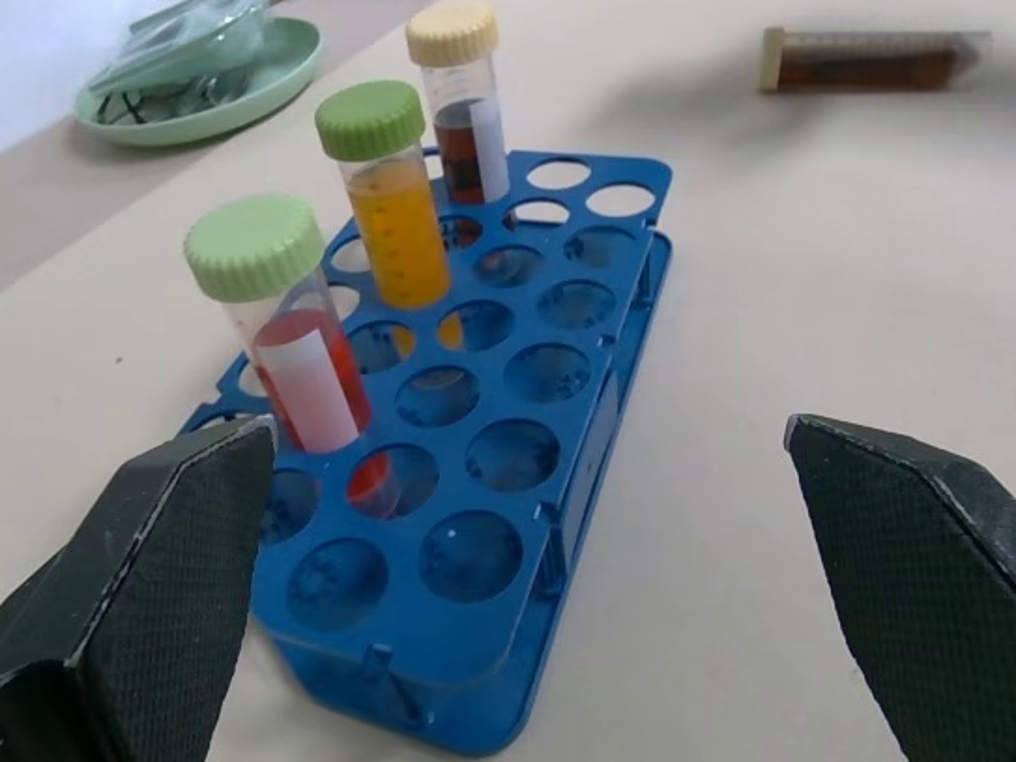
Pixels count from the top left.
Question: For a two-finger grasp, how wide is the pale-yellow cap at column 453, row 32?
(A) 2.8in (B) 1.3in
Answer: (B)

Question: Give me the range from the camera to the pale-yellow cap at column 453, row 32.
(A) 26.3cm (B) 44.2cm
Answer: (A)

